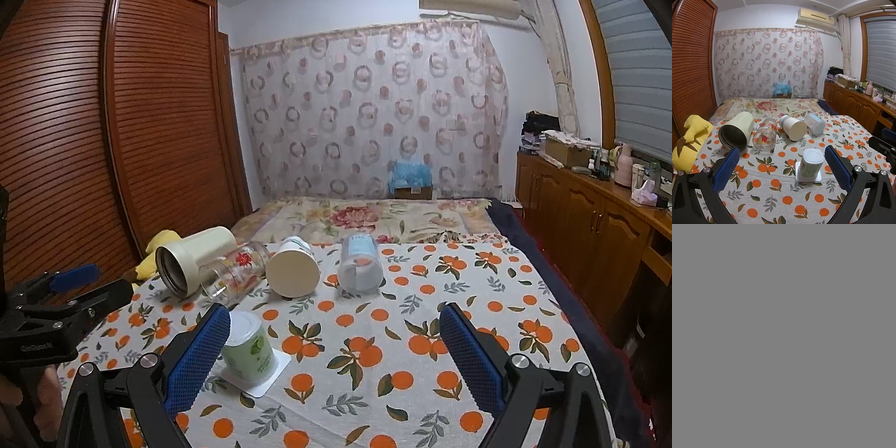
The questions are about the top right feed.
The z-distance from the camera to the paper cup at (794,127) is 1 ft.
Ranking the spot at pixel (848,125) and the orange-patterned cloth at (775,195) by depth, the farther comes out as the spot at pixel (848,125).
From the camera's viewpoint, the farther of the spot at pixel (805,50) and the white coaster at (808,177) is the spot at pixel (805,50).
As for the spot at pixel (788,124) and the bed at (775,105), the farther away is the bed at (775,105).
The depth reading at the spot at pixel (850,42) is 5 ft.
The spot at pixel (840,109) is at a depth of 6 ft.
